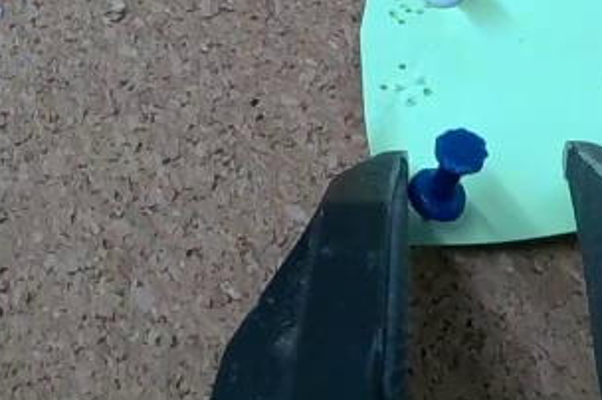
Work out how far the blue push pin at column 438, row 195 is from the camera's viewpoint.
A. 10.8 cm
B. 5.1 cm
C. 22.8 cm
A.
